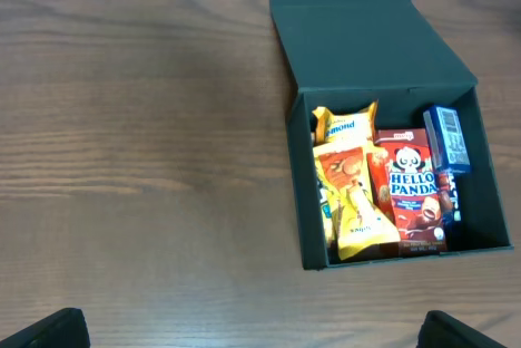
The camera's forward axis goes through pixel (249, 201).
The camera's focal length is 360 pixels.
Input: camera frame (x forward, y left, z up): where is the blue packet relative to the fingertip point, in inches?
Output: (11.6, -8.7, 3.0)
